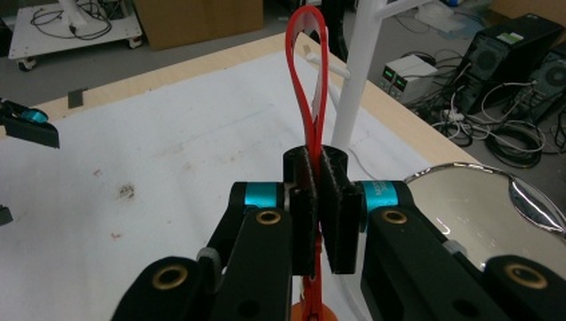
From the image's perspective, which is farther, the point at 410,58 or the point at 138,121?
the point at 410,58

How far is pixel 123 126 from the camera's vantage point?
0.40 metres

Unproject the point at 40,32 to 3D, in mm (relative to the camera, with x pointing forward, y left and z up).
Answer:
(1659, 1392, 731)

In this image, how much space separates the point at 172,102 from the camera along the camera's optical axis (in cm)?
43.7

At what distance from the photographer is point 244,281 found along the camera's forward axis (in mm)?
52

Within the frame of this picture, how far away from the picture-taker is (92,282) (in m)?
0.27

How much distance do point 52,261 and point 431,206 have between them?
36.1 centimetres

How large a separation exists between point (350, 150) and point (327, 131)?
5.1 centimetres

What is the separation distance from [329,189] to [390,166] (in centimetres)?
29.7

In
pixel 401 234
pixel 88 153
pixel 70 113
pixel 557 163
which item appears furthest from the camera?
pixel 557 163

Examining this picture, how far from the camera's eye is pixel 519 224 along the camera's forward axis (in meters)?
0.21

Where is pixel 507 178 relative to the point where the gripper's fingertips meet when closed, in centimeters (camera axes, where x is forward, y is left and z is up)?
(9.7, -15.5, -0.7)

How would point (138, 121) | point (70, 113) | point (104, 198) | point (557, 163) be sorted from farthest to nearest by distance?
point (557, 163) → point (70, 113) → point (138, 121) → point (104, 198)

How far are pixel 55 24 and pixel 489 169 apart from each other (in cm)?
229.6

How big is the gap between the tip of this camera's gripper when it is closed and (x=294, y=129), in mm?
295

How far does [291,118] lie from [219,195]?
157 mm

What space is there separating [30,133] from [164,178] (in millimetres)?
131

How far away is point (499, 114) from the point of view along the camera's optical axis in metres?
1.37

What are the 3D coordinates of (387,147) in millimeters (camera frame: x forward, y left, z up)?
(381, -138, 16)

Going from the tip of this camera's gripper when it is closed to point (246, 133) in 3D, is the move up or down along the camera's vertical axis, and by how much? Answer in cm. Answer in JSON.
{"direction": "up", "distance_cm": 4.3}

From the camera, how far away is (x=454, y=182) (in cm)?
24.0

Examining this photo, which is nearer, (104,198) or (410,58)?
(104,198)

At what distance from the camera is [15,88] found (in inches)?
58.18

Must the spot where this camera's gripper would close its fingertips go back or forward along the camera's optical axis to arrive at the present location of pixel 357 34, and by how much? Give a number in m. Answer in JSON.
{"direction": "forward", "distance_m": 0.114}

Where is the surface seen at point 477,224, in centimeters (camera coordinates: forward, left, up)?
(24.8, -16.8, -5.5)

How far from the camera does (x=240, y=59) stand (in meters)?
0.54
